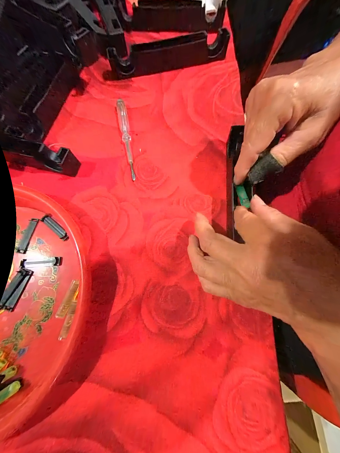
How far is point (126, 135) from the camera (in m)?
0.22
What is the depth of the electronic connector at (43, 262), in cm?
18.6
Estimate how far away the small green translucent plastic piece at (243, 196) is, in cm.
18.7
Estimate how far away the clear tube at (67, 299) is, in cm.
17.5
